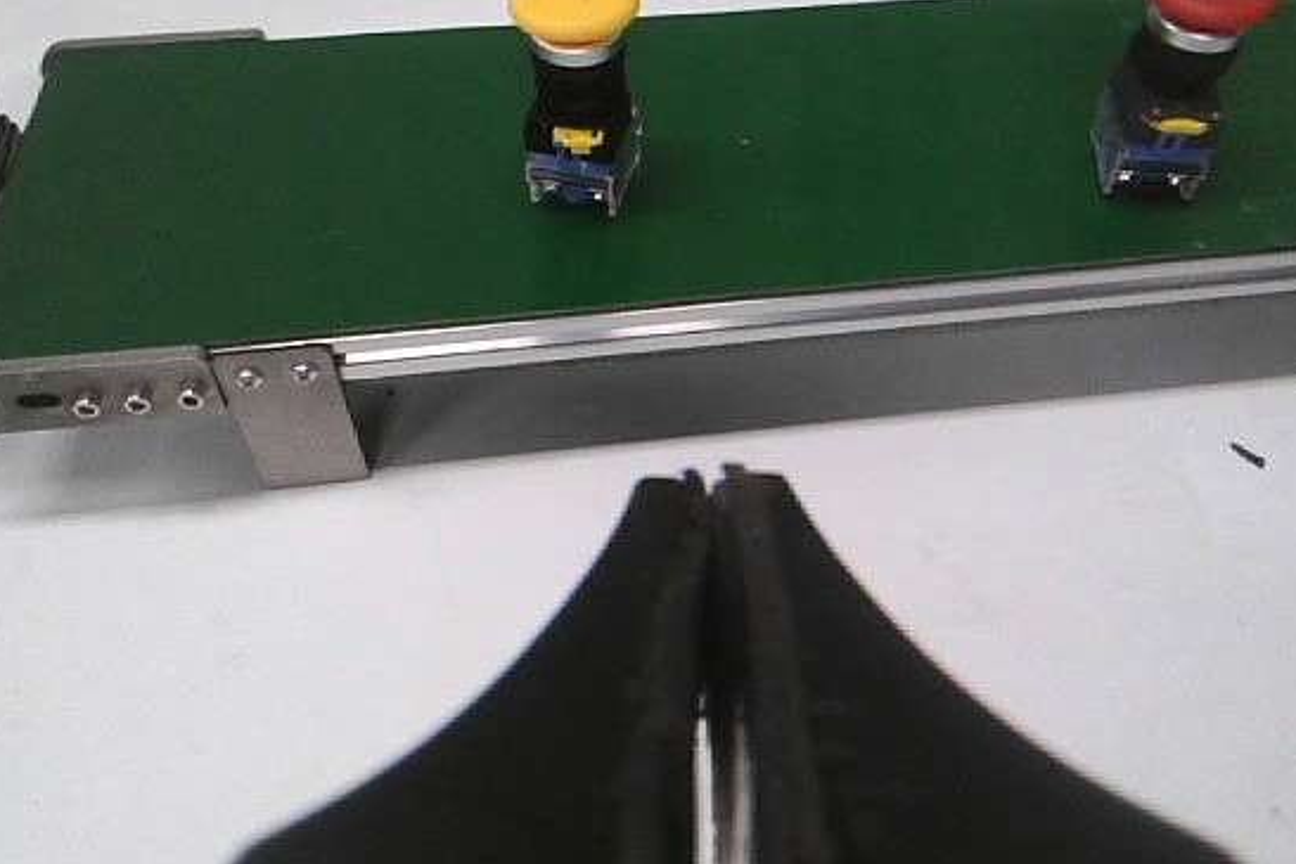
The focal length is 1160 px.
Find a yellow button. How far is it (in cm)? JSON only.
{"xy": [576, 1], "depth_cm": 32.6}
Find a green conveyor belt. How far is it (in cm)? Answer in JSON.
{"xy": [313, 185], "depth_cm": 38.1}
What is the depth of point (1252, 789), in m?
0.33
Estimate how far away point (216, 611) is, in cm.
35.3
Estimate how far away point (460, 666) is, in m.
0.34
